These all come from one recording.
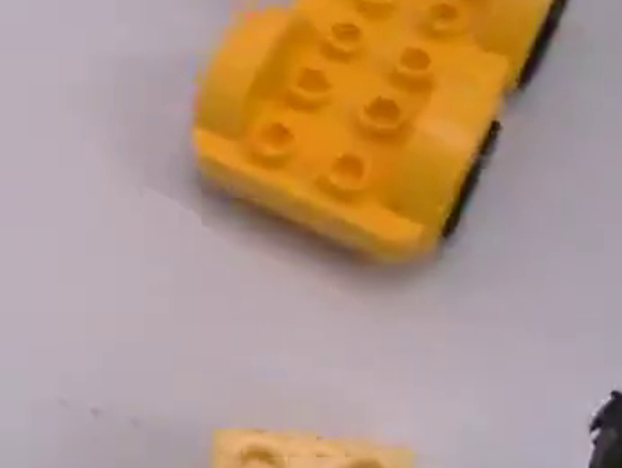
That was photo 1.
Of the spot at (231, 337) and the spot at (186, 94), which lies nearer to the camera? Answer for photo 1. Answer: The spot at (231, 337).
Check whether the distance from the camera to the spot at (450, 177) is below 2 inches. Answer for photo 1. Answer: No.
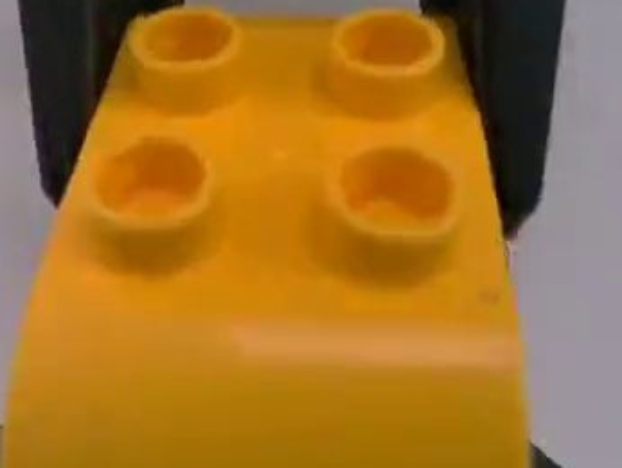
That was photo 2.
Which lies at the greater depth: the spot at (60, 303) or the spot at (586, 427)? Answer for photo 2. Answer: The spot at (586, 427).
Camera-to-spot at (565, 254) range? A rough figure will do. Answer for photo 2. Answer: 5 inches.
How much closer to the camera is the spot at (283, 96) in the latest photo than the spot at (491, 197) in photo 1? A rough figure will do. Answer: 4 inches.
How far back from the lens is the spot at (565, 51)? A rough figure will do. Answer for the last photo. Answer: 6 inches.
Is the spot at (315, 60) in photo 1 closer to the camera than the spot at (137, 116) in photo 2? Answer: No.
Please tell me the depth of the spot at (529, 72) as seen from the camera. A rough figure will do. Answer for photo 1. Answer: 7 inches.
